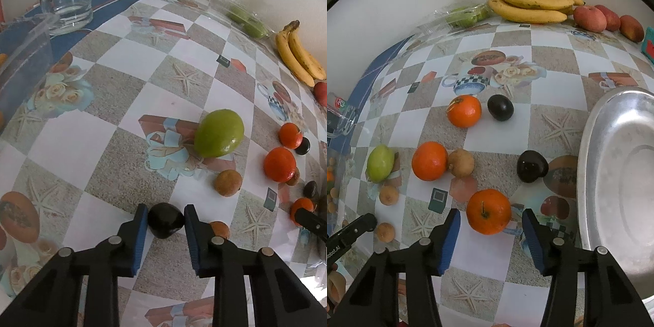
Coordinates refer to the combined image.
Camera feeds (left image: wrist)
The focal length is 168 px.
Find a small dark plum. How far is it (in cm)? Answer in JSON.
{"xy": [165, 219], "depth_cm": 11.2}
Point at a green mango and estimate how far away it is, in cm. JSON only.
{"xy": [218, 133], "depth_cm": 12.9}
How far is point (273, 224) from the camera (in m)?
0.159
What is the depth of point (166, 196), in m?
0.139
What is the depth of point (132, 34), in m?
0.179
